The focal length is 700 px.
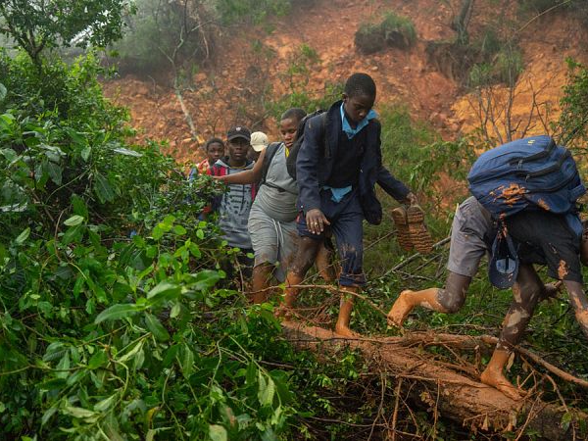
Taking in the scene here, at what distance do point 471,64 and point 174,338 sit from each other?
524 inches

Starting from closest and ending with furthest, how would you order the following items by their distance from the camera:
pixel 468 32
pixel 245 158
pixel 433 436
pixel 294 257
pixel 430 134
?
pixel 433 436 → pixel 294 257 → pixel 245 158 → pixel 430 134 → pixel 468 32

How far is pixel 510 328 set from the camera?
371cm

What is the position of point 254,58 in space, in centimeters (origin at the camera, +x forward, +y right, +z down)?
(1630, -93, -380)

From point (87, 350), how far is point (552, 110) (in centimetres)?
949

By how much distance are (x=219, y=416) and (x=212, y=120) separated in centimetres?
1293

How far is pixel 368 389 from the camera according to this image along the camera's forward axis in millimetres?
3924

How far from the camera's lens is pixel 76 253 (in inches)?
113

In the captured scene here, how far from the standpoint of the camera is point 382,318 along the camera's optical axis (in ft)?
16.0

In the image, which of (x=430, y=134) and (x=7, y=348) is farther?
(x=430, y=134)

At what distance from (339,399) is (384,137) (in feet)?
21.8

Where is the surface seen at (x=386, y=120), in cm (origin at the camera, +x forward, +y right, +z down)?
(1154, 154, -167)

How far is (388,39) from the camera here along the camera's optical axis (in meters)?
15.8

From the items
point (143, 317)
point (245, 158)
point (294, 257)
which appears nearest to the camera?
point (143, 317)

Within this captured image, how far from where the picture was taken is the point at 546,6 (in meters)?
14.1

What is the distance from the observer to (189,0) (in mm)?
16023

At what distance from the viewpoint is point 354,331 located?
15.3 ft

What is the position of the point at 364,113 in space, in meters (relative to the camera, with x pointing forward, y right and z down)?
(4.43, 0.45, -0.68)

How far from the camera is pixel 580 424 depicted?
10.3 ft

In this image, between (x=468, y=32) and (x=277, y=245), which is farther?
(x=468, y=32)

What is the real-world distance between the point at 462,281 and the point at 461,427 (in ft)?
2.62

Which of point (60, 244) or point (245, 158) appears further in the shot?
point (245, 158)

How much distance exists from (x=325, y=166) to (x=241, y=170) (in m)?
1.61
